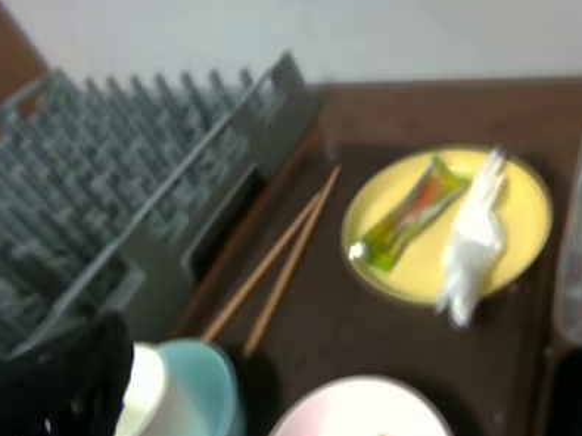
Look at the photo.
Which direction on screen, down or up, brings the plate located at <413, 282> to the white bowl located at <367, 411>? down
Which 3D move takes the plate located at <413, 282> to the small white cup located at <161, 422>, stated as camera left/right, up/down and forward/back distances? left by 16.6 cm, down by 6.0 cm, back by 12.0 cm
Compared with the white bowl located at <367, 411>, which side is the small white cup located at <161, 422> on in the image, left or right? left
